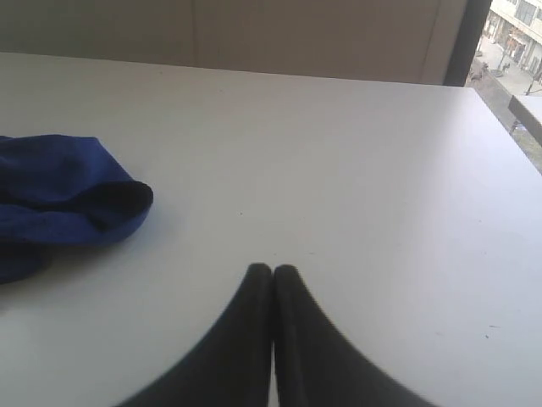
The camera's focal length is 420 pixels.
Along the direction of approach, how far does the blue towel at pixel x=66, y=194 lie ahead of the tips? Answer in centimeters.
Approx. 25.9 cm

How far sideways must you move the gripper to be aligned with the blue towel at pixel x=66, y=194? Answer in centimeters.
18.4 cm to the left

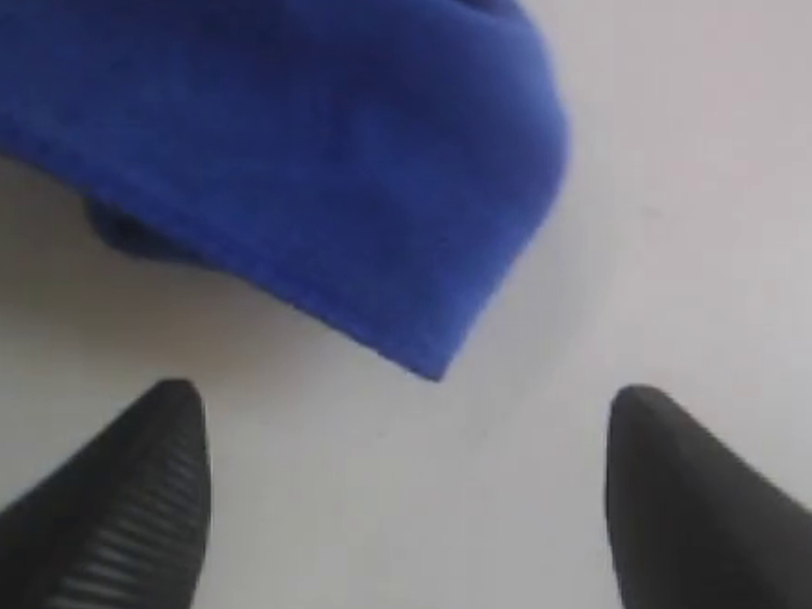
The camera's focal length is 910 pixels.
Along the direction of approach, how far does the blue towel at pixel x=211, y=13 lie ahead of the tips? Answer in centimeters.
Approx. 8.6 cm

How far sideways must you move the gripper to be aligned with the blue towel at pixel x=211, y=13? Answer in centimeters.
3.9 cm to the left

